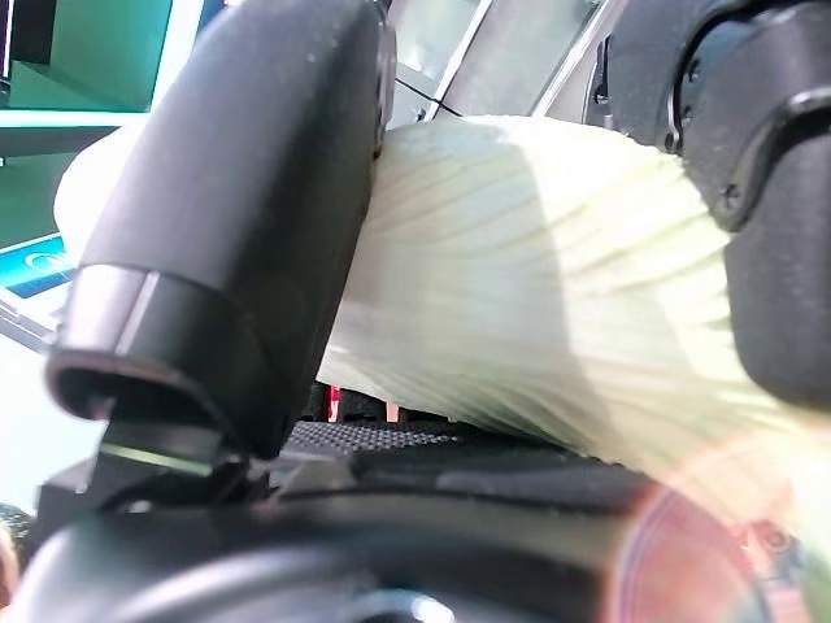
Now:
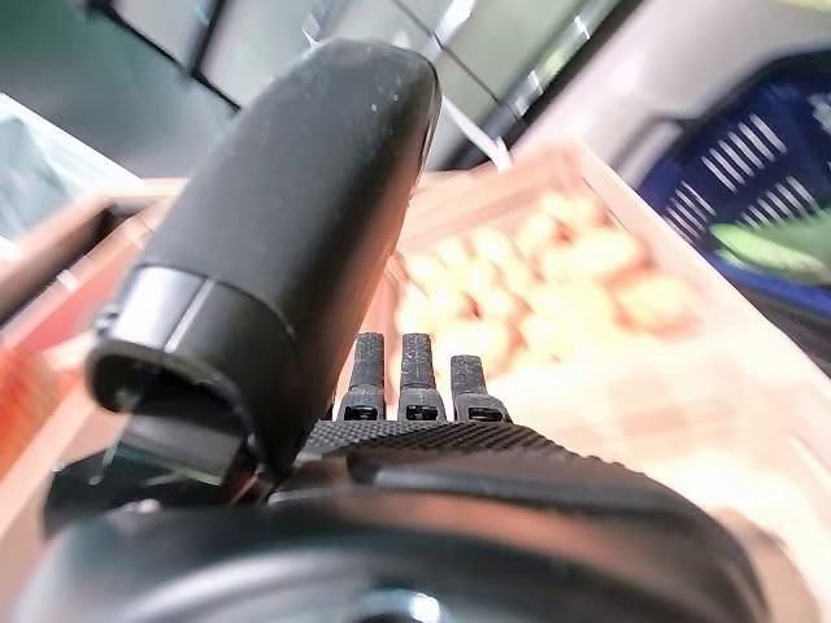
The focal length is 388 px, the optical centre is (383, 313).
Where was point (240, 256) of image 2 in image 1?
moved
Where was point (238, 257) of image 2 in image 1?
moved
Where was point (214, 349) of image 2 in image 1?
on the gripper
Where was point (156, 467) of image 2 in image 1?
on the gripper
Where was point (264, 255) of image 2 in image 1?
moved
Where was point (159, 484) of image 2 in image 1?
on the gripper
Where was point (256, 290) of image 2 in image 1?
moved
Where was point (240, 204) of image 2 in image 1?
moved
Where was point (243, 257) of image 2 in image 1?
moved
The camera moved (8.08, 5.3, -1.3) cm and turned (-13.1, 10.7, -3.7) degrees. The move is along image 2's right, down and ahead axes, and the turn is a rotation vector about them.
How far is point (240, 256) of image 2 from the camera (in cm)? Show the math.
Same point in image 1: it moved, so can't triangulate
Estimated depth: about 5.5 cm
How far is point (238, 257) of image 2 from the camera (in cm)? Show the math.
Same point in image 1: it moved, so can't triangulate
Estimated depth: about 5.5 cm
